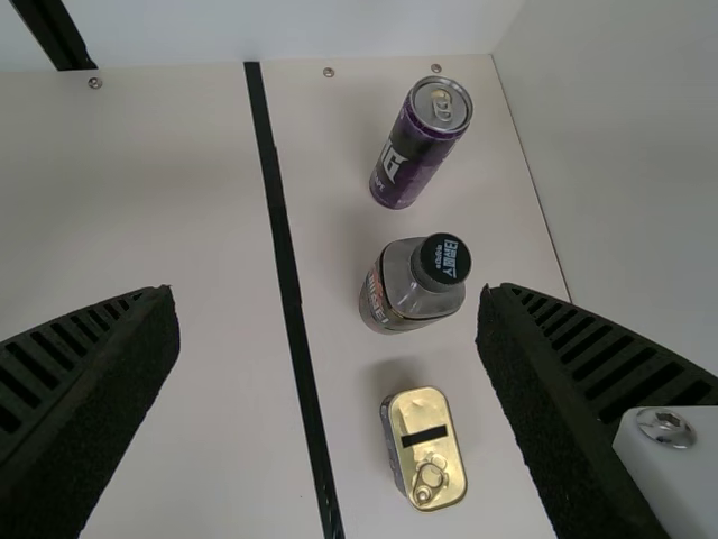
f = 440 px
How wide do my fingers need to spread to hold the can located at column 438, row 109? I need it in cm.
5.3 centimetres.
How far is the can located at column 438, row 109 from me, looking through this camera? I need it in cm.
35.7 centimetres.
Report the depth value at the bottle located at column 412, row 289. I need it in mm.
326 millimetres.
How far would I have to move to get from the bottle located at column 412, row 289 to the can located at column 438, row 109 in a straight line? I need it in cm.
14.9 centimetres.
